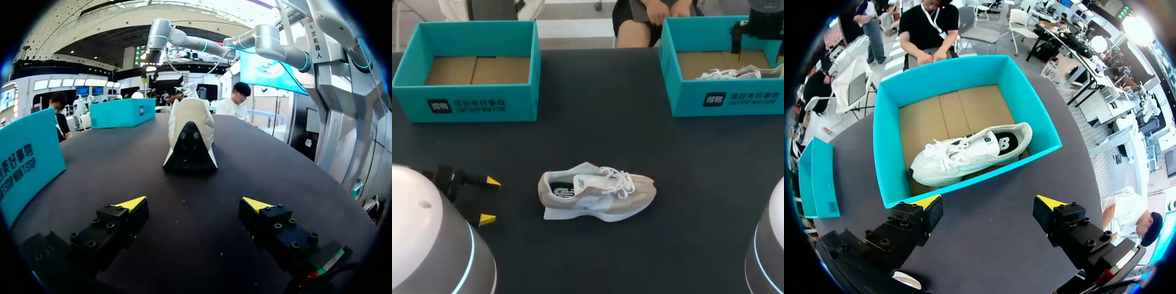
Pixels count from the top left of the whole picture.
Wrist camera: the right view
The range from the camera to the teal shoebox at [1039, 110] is 11 inches.
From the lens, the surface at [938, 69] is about 11 inches away.
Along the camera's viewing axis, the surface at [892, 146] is 10 inches out.
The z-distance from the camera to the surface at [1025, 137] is 11 inches.
